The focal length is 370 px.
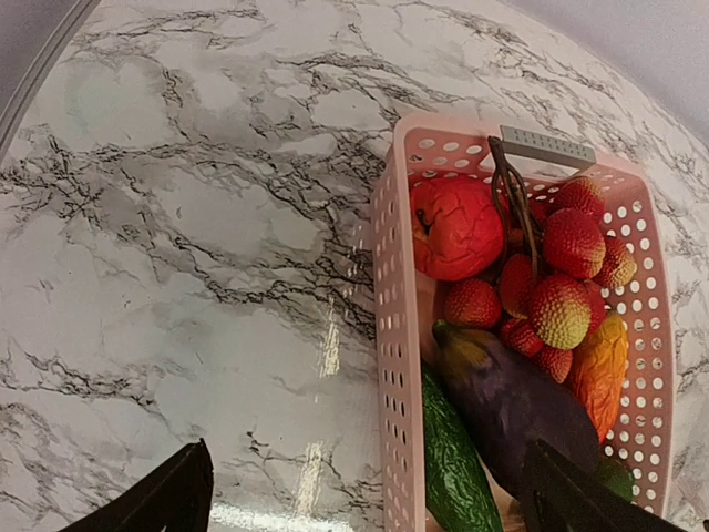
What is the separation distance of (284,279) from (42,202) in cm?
19.0

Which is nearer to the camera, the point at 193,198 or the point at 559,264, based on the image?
the point at 559,264

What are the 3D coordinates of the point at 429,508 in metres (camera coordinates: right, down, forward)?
(0.042, 0.144, 0.197)

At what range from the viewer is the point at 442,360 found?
0.21m

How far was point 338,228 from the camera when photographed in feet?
0.80

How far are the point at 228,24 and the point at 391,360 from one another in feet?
0.96

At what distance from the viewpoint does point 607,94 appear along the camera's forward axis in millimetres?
361

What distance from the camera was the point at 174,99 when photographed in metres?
0.23

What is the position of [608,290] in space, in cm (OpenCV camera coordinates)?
(20.3, 1.4, 26.1)

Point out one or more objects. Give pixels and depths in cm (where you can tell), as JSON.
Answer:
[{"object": "dark green cucumber", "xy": [454, 477], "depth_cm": 18.9}, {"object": "smooth purple eggplant", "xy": [515, 405], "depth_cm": 18.4}, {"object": "orange-red fruit", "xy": [598, 371], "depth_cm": 22.2}, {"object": "wrinkled red tomato", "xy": [456, 227], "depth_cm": 19.5}, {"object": "pink basket", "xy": [390, 333]}]

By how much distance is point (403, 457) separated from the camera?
174 millimetres

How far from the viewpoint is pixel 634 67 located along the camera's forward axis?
1.273 feet

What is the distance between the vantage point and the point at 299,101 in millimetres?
255

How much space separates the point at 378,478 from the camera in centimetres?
21.9

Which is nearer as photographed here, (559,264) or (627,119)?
(559,264)

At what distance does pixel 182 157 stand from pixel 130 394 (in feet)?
0.52

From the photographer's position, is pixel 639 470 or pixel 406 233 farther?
pixel 639 470

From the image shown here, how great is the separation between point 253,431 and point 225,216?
13.5 centimetres
